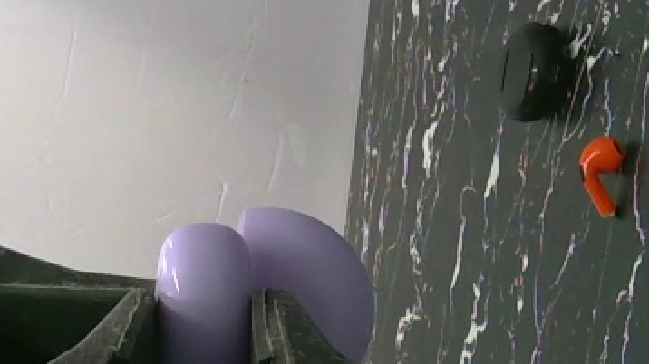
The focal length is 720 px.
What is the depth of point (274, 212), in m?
0.162
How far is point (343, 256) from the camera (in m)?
0.159
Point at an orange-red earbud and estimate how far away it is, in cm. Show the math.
Position in the image: (600, 158)
Edge pixels: (601, 138), (601, 214)
Size in pixels = 214 - 138 = 76 px
Real size ~ 3.1 cm
Depth = focal length * real size / size in pixels = 720 * 3.1 / 76 = 29.4 cm
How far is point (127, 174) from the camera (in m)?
0.809
